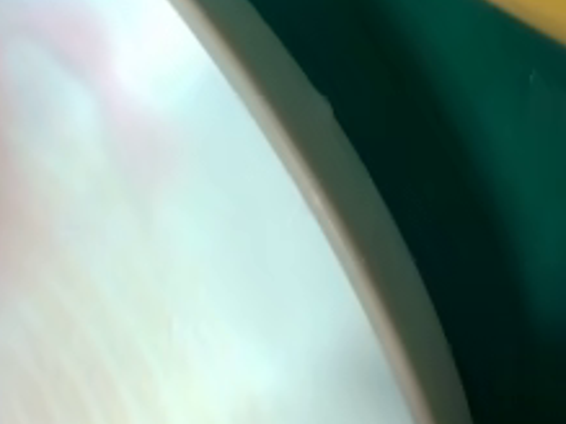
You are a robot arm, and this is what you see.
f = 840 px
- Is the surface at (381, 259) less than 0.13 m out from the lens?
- yes
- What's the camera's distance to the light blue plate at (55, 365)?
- about 0.119 m
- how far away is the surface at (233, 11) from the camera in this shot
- about 0.086 m
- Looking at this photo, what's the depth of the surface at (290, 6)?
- about 0.085 m
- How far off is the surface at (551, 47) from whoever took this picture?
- about 0.072 m
